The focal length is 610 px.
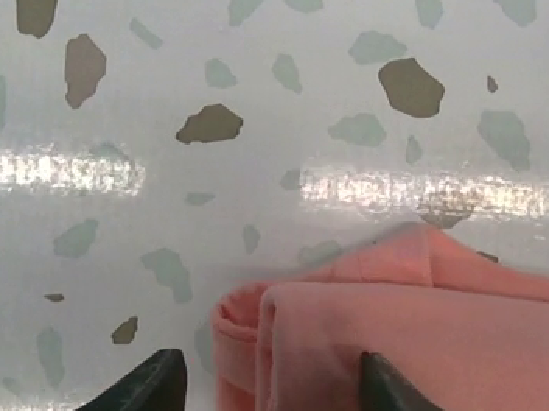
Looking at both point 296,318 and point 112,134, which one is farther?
point 112,134

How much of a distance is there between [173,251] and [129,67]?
0.055m

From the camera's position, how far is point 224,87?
0.606 feet

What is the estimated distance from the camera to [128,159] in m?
0.184

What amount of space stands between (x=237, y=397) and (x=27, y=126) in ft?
0.330

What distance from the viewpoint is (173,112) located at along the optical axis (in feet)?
0.604

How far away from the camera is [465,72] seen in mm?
187

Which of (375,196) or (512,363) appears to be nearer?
(512,363)

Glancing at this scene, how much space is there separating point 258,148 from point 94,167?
49 millimetres

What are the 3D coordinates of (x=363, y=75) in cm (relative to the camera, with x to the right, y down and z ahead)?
(2.7, -3.9, 18.6)

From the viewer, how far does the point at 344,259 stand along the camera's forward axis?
181 millimetres

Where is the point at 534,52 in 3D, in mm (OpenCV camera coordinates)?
(80, -47, 188)

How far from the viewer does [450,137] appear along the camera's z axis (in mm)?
187

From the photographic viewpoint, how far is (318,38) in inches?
7.30

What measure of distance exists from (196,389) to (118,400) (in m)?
0.084

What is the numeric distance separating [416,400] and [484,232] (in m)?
0.097

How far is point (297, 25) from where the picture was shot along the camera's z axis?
185 millimetres

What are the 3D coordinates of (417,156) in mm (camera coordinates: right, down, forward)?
(44, -15, 187)

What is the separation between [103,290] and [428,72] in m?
0.119

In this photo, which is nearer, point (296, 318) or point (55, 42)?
point (296, 318)

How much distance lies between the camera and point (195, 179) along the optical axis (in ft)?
0.606
